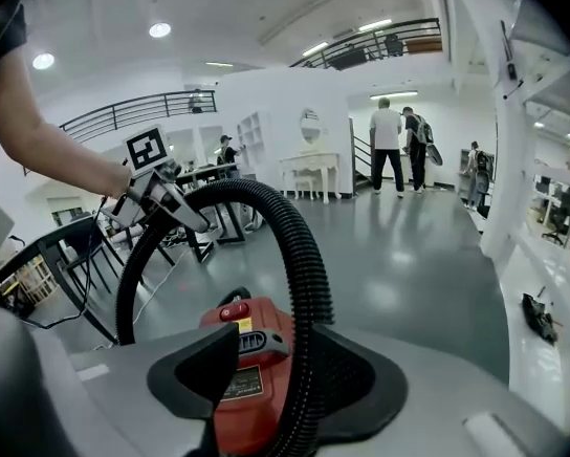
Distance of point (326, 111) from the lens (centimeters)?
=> 228.9 cm, roughly.
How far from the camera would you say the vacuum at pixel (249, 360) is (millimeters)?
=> Maybe 152 mm.
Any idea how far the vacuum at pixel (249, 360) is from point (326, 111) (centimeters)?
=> It's about 305.8 cm.
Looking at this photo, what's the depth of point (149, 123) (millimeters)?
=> Estimated at 3103 mm.
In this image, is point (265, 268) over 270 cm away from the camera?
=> No
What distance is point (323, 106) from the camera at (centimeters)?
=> 228.0 cm, roughly.
